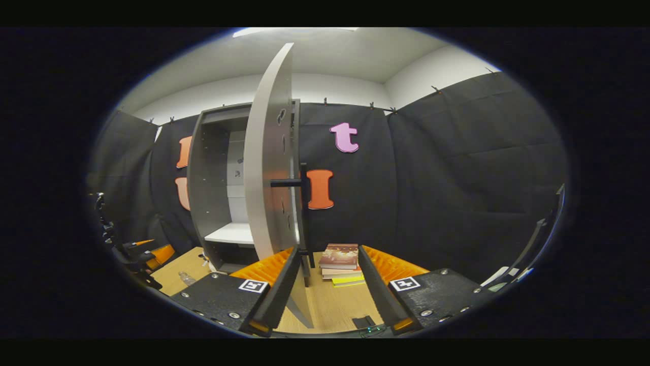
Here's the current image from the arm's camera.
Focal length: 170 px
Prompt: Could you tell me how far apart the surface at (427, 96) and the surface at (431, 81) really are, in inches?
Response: Best guess: 29.3in.

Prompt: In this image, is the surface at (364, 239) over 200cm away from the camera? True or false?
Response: False.

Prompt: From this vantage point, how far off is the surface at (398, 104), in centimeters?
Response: Maybe 174.2cm.

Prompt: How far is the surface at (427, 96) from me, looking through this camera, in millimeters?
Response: Around 854mm.

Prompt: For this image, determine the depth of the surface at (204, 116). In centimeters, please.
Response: 47.5cm, roughly.

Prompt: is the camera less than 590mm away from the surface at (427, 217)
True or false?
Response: False.

